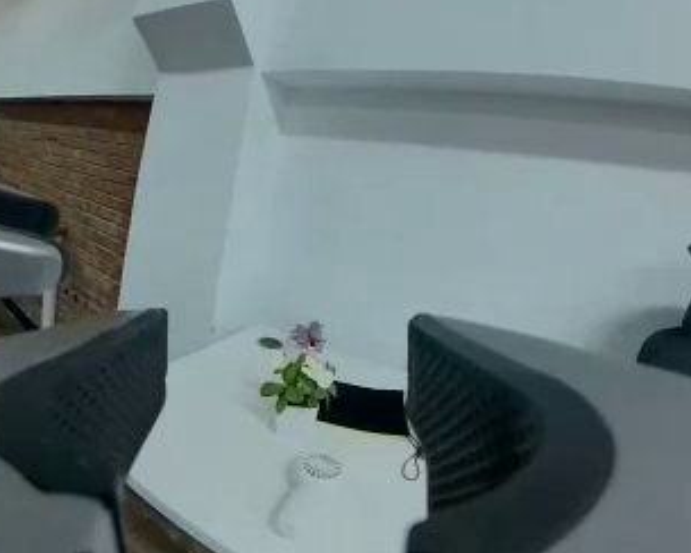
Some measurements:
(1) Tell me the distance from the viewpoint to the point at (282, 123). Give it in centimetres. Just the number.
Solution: 95.5
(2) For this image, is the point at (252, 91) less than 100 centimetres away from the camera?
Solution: Yes
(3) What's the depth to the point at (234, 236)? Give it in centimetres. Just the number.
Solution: 90.6
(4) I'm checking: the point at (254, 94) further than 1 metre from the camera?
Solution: No
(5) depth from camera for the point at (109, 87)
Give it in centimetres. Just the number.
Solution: 105.5
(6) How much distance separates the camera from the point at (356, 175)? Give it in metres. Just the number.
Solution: 0.923
